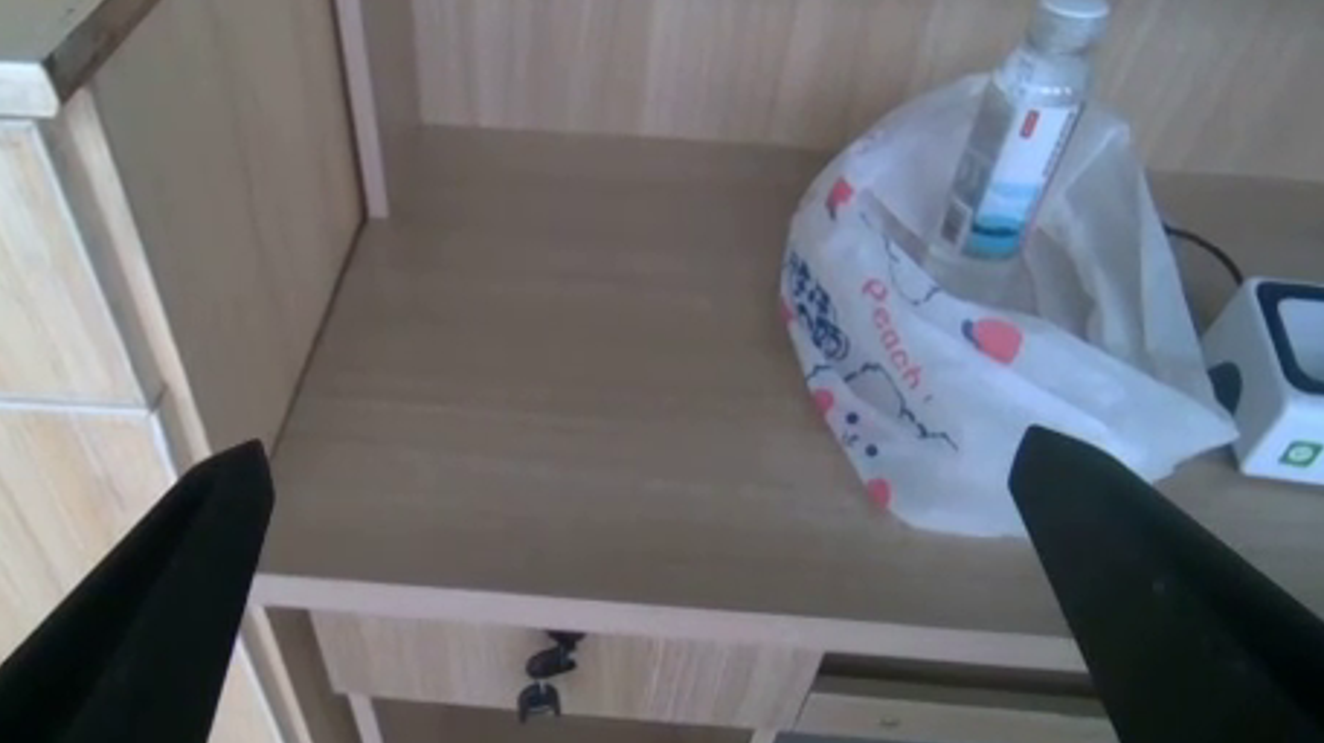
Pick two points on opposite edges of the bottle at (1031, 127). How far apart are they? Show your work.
Real size ≈ 4.9 cm
Endpoints: (982, 105), (1064, 142)
Size in pixels = √((1064 − 982)² + (142 − 105)²) = 90 px
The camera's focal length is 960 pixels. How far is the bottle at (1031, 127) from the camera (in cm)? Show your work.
Depth = focal length × real size / size in pixels = 960 × 4.9 / 90 = 52.3 cm
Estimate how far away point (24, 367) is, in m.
0.39
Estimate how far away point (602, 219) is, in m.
0.67
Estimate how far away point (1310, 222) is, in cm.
69.5
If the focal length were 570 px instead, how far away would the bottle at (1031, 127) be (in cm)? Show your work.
Depth = focal length × real size / size in pixels = 570 × 4.9 / 90 = 31.0 cm
